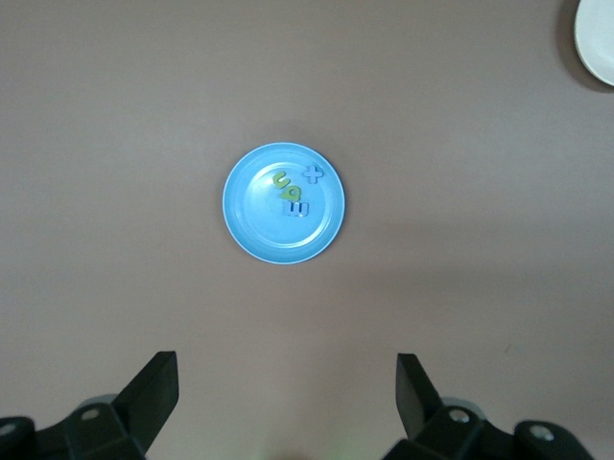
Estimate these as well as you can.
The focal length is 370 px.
The distance separating the bright blue plate located at 259,216 and the cream-beige plate located at 597,43 is roughly 0.594m.
The estimated depth of the cream-beige plate located at 597,43 from the camera is 0.571m.
To fit around the bright blue plate located at 259,216, the fingers should spread 0.202m.
The picture puts the bright blue plate located at 259,216 at a depth of 0.632m.
